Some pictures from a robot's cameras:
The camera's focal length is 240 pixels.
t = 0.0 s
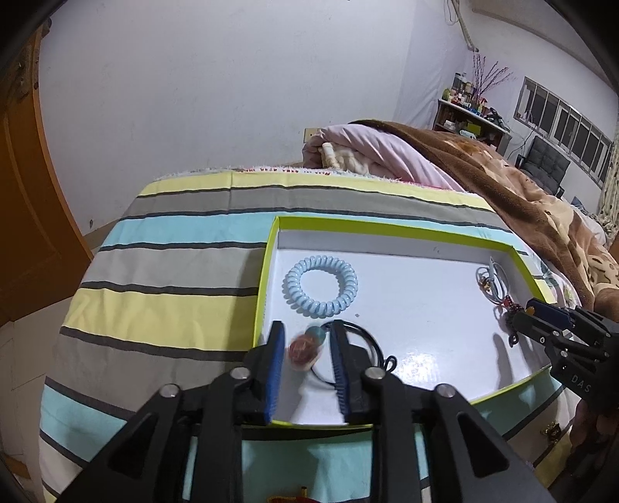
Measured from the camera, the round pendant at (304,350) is 0.136 m away.
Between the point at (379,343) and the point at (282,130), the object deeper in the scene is the point at (282,130).
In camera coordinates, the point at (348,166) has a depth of 0.536 m.
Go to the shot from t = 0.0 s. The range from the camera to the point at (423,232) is 0.200 m.
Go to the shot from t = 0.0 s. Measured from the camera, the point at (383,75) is 1.137 m away.
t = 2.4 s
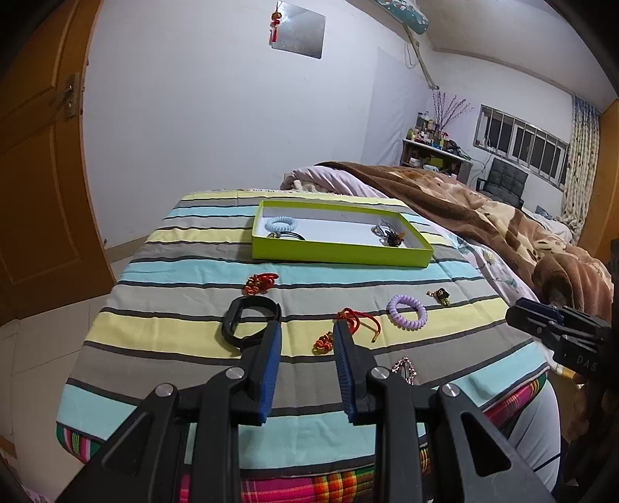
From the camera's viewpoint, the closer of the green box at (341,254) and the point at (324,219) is the green box at (341,254).
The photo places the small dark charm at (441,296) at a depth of 0.285 m.
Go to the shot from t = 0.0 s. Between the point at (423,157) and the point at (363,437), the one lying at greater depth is the point at (423,157).
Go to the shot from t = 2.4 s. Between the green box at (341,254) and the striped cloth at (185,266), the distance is 0.210 m.
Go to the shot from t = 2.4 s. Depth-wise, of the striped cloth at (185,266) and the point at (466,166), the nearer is the striped cloth at (185,266).
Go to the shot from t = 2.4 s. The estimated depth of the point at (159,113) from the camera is 0.855 m.
